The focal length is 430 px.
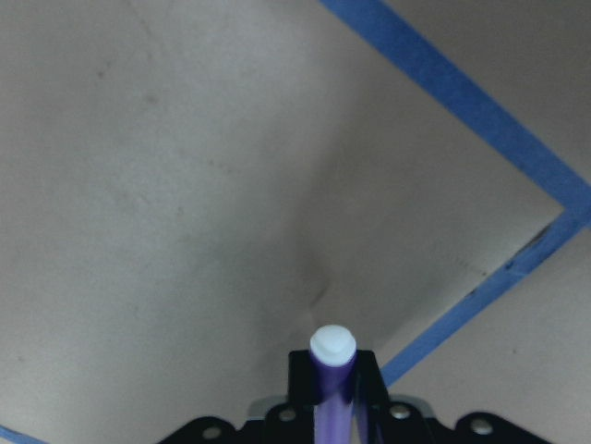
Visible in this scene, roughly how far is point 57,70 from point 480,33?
4.70 inches

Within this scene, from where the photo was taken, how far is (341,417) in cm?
15.0

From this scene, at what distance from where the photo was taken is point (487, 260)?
6.02 inches

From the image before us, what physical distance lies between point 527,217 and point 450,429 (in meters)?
0.077

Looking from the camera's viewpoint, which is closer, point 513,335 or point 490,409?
point 513,335

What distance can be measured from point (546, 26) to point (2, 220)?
18.1 cm

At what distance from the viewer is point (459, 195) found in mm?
140

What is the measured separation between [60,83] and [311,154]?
77mm

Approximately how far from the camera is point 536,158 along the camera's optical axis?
0.133 meters

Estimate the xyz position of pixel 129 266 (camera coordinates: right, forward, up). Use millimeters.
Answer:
(-62, 157, -16)

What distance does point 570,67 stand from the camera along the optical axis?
120mm

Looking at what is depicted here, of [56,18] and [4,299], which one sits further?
[4,299]

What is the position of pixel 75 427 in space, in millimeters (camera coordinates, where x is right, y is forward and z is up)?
(-107, 204, -98)

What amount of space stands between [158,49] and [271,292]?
0.091m

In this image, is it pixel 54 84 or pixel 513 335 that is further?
pixel 513 335

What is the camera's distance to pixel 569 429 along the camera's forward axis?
0.198 metres

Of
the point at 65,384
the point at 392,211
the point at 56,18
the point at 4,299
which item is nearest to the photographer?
the point at 56,18

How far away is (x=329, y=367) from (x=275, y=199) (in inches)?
2.28

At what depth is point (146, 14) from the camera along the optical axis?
4.54 inches

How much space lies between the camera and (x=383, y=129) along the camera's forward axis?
5.12 inches

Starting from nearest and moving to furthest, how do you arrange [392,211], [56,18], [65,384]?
1. [56,18]
2. [392,211]
3. [65,384]

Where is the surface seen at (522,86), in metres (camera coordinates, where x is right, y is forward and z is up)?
(0.064, 0.123, 0.039)

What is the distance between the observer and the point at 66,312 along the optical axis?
16.9 centimetres
